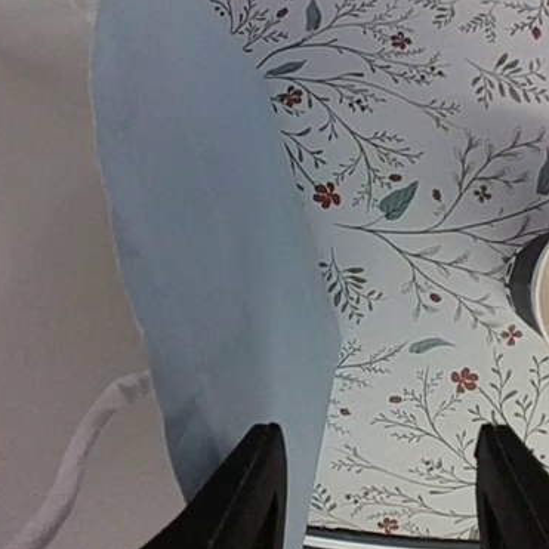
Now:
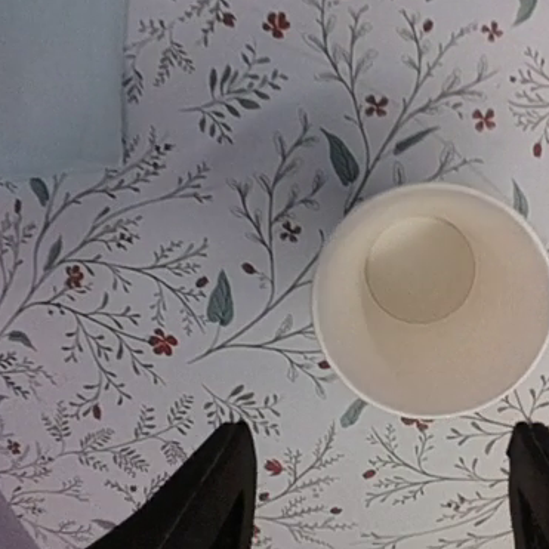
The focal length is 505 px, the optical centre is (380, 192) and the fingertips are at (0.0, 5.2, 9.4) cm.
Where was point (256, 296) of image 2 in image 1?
[427, 217]
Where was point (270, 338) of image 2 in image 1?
[412, 251]
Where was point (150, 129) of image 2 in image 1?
[436, 52]
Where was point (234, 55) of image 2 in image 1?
[525, 58]
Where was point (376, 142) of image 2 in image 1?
out of view
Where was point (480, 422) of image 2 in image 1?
[497, 414]
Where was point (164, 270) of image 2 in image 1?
[373, 148]
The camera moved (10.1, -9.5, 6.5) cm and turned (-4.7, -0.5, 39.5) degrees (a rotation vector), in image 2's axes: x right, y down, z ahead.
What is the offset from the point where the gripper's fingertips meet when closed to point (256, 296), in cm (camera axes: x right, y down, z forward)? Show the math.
In image 1: (427, 217)
Lens distortion: small
Corrected for the turn = (427, 217) rotated by (4.7, 0.5, -39.5) degrees = (423, 142)
Shift in x = 423 - 256 = 167 px
Pixels from centre = 423 - 380 = 43 px
Depth = (focal length * move right - pixels from centre * move ahead) / shift = (505 * 10.1 - 43 * 6.5) / 167 = (5100.5 - 279.5) / 167 = 4821 / 167 = 28.9 cm
Right of the camera ~ -7.3 cm
Down from the camera ~ 6.2 cm
Offset = (right, down, depth) - fingertips = (-7.3, 6.2, 28.9) - (0.0, 5.2, 9.4) = (-7.3, 1.0, 19.5) cm
If I closed now, would that point be between the fingertips? no
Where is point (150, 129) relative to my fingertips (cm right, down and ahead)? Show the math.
In image 1: (436, 52)
Lens distortion: too large to triangulate
Depth ~ 28.9 cm
Right of the camera ~ -14.2 cm
Down from the camera ~ -3.9 cm
Offset = (right, down, depth) - fingertips = (-14.2, -3.9, 28.9) - (0.0, 5.2, 9.4) = (-14.2, -9.1, 19.5) cm
If I closed now, would that point be between the fingertips? no
